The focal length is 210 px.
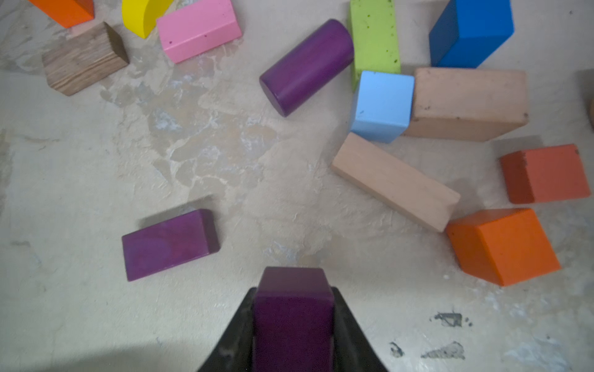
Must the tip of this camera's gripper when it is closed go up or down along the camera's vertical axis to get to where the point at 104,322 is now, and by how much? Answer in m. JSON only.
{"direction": "down", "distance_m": 0.042}

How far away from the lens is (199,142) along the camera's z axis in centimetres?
16.2

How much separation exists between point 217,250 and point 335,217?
0.276ft

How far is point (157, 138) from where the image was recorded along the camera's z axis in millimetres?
166

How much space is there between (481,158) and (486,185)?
1.7 centimetres

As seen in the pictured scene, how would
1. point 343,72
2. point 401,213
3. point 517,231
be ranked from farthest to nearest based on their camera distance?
point 343,72 → point 401,213 → point 517,231

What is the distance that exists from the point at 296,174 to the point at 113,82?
17.4 centimetres

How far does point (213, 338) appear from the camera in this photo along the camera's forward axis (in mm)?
141

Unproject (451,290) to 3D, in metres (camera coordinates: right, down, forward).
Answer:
(0.100, 0.063, 0.132)

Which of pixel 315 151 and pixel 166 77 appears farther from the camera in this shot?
pixel 166 77

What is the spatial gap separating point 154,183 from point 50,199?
0.295 feet

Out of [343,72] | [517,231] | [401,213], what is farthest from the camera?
[343,72]

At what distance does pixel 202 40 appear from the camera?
162 mm

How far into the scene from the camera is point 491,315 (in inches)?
5.06

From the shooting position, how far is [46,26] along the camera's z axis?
7.62 inches

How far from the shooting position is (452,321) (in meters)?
0.130

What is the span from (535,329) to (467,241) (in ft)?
0.228

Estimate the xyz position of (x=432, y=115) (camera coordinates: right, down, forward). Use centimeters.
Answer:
(7.8, -3.7, 11.8)

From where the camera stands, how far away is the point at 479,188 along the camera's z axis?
138 mm

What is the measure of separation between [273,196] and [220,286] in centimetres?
6.9

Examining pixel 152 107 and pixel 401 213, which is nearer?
pixel 401 213

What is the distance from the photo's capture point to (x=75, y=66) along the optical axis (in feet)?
0.543

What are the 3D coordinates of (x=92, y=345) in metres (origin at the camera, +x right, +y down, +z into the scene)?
(-0.143, 0.107, 0.148)

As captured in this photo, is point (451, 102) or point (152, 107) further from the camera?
point (152, 107)

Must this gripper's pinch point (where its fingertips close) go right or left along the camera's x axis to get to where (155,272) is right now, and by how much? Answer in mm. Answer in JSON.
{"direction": "left", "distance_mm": 91}

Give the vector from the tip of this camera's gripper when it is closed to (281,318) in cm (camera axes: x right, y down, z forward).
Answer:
(-0.5, -0.5, -1.9)

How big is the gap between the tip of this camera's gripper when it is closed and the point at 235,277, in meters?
0.066
